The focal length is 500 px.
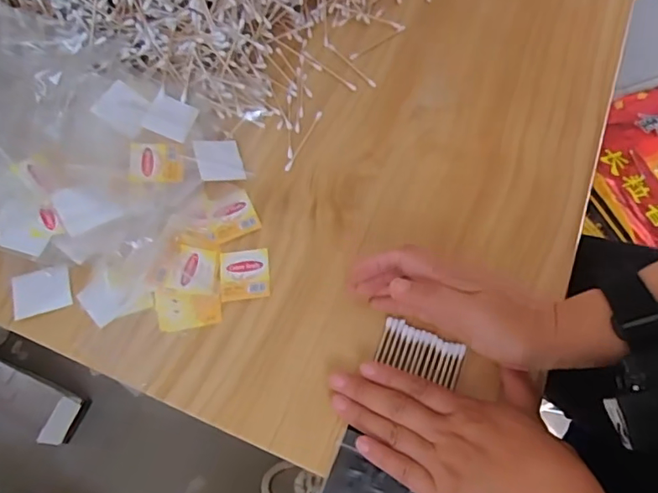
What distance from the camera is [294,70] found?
495 mm

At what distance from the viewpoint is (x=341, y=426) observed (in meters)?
0.345

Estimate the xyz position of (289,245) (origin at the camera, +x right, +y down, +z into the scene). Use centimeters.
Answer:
(-3.3, -0.1, 41.3)

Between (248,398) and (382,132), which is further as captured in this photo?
(382,132)

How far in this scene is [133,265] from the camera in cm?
39.8

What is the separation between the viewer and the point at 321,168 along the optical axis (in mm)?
439

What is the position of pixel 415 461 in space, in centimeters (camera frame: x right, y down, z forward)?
(5.5, 13.6, 31.6)

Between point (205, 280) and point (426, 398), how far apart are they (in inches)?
7.53

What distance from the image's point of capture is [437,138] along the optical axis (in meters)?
0.455

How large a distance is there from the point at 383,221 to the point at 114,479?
71.8 centimetres

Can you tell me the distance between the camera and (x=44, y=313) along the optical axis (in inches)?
15.40

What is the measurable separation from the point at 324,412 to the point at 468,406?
0.099 meters

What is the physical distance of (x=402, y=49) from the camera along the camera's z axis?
0.513m

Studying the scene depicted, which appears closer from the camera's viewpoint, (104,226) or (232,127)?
(104,226)

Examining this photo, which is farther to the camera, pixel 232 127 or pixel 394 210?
pixel 232 127

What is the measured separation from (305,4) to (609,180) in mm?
803

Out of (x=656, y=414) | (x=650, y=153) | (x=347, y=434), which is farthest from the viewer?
(x=650, y=153)

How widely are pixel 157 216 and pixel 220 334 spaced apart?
0.113 metres

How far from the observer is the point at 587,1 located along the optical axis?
537 millimetres

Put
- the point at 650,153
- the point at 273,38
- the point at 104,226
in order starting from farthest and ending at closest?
1. the point at 650,153
2. the point at 273,38
3. the point at 104,226

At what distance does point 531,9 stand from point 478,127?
17.5cm

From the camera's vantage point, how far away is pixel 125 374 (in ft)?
1.217

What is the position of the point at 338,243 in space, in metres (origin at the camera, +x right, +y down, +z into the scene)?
(0.008, -0.002, 0.414)
